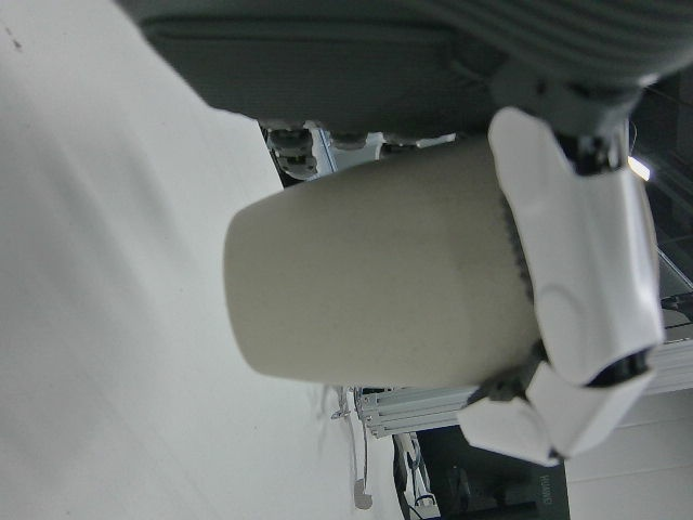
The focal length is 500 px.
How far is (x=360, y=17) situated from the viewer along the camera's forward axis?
2.84 inches

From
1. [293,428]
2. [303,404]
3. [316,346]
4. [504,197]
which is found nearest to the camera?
[504,197]

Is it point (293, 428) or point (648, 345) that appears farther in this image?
point (293, 428)

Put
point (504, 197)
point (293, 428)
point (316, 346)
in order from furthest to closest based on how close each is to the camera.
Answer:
point (293, 428) > point (316, 346) > point (504, 197)

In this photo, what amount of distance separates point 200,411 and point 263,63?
0.915 ft

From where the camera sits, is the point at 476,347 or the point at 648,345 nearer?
the point at 648,345

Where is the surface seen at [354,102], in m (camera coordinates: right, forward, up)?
(0.001, 0.092, 0.029)

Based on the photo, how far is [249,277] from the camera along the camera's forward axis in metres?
0.129

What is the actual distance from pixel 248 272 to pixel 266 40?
6.6 cm

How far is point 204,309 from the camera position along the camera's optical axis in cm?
34.9

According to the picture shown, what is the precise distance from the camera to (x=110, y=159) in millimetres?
280

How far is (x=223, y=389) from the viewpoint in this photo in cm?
35.1

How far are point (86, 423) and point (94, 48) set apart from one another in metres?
0.206

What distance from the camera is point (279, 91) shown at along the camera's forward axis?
0.294 feet

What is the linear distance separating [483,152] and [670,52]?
0.168 ft

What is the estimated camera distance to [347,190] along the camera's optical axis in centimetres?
12.5

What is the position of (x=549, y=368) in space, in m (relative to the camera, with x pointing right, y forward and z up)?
(0.036, 0.090, -0.020)

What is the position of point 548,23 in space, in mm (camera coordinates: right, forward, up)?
(24, 59, 28)

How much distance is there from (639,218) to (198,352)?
0.296 metres

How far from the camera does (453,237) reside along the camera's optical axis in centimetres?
10.8

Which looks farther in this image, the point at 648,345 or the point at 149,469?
the point at 149,469

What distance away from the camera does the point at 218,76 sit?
86mm

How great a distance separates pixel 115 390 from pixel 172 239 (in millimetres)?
113
